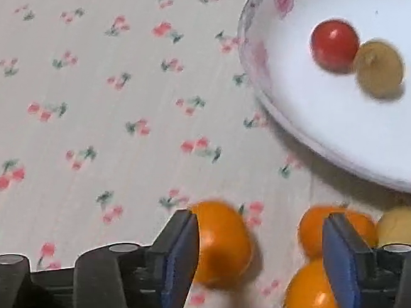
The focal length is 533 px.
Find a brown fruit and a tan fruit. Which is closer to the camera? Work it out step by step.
Brown fruit: pixel (380, 69), depth ~ 29.3 cm
Tan fruit: pixel (402, 227), depth ~ 22.7 cm
Depths: 22.7 < 29.3
Closer to the camera: tan fruit
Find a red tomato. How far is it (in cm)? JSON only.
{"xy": [335, 44], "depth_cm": 29.6}
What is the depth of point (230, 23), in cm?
33.2
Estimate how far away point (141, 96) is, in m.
0.28
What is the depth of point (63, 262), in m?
0.21
